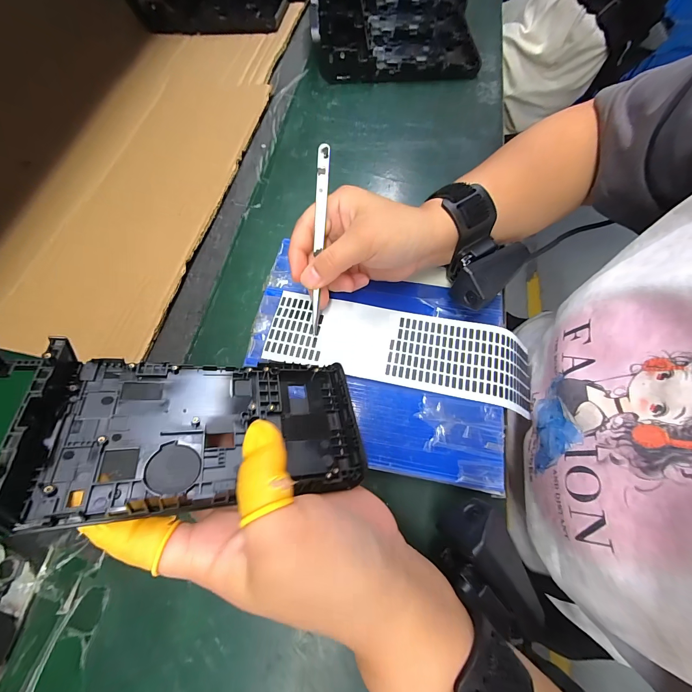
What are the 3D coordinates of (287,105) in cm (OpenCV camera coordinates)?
(-7.2, -29.7, 38.7)

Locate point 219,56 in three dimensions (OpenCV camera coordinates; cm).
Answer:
(-17.6, -40.3, 43.5)

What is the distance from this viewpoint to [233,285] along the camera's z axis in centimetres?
29.1

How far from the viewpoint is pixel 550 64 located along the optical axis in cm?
72.0

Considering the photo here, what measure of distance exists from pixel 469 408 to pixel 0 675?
346 mm

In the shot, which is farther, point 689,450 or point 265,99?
point 265,99

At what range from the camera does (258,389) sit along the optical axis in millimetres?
180

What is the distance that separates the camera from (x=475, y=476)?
221 millimetres

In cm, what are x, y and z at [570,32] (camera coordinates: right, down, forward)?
(48.9, -68.2, 68.0)

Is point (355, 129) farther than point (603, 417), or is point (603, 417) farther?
point (355, 129)

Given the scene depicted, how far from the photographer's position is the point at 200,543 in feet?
0.414

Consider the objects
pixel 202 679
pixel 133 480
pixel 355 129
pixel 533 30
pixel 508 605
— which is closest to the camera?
pixel 133 480

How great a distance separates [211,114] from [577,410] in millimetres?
488

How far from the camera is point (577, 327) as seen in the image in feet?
0.713

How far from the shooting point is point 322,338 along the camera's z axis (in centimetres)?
25.9

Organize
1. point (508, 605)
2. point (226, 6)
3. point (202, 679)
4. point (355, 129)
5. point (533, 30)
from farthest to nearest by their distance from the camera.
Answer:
point (533, 30)
point (226, 6)
point (355, 129)
point (202, 679)
point (508, 605)

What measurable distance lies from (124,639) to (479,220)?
373 mm

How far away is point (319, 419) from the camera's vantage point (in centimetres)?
18.4

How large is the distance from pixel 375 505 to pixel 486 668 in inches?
2.88

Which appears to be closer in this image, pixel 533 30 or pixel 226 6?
pixel 226 6

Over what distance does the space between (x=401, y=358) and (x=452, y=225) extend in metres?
0.107

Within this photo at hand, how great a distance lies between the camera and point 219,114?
384 millimetres

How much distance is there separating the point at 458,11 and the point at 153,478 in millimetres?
701
